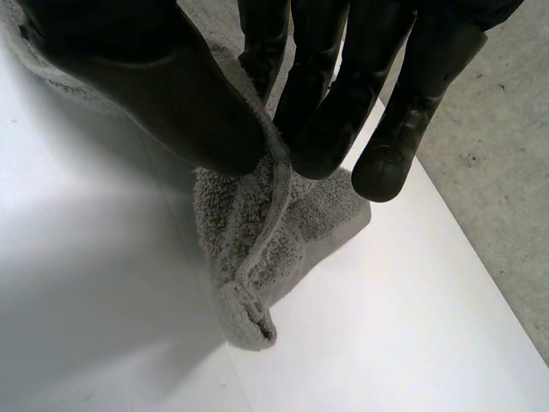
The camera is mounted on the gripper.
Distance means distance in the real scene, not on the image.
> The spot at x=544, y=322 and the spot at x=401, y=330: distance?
39.7 centimeters
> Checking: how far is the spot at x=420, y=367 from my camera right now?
29.4 centimeters
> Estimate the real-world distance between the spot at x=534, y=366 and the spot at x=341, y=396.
44.8 centimeters
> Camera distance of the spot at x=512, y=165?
53.7 centimeters
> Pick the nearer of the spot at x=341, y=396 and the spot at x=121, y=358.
the spot at x=121, y=358
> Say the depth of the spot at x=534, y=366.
49.0 centimeters
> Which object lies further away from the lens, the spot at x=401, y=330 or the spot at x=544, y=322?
the spot at x=544, y=322
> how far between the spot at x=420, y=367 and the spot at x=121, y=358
25.7 centimeters
